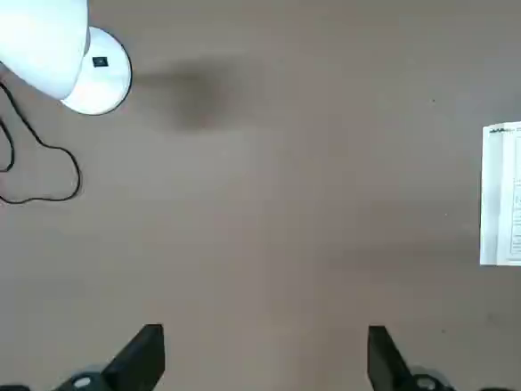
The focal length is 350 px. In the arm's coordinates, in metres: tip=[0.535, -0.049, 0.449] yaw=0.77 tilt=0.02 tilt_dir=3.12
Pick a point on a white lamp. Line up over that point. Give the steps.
White lamp: at (69, 60)
Going straight down, the gripper lands at: (290, 218)
Offset right in the picture ≈ -0.194 m
Offset up in the picture ≈ 0.177 m
Picture right, in the arm's axes = (cos(yaw), sin(yaw)) = (cos(0.77), sin(0.77)) = (0.718, 0.696)
Picture up, in the arm's axes = (-sin(yaw), cos(yaw)) = (-0.696, 0.718)
Move = offset right × picture right + offset up × picture up = -0.194 × (0.718, 0.696) + 0.177 × (-0.696, 0.718) = (-0.262, -0.008) m
Goal = tip + move = (0.535, -0.049) + (-0.262, -0.008) = (0.273, -0.057) m
Length of the move = √((-0.262)² + (-0.008)²) = 0.262 m
Lined up before moving (within 0.02 m)? 0.262 ≥ 0.02, so no
